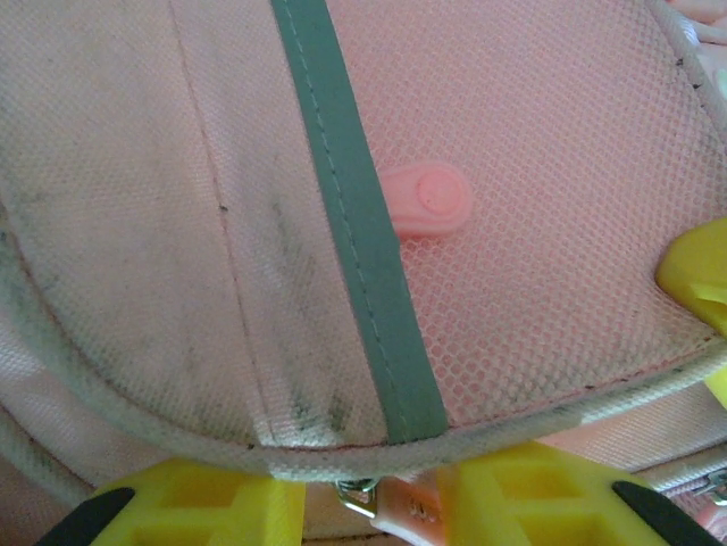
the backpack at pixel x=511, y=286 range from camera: 7.8cm
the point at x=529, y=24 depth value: 10.0cm
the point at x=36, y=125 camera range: 7.4cm
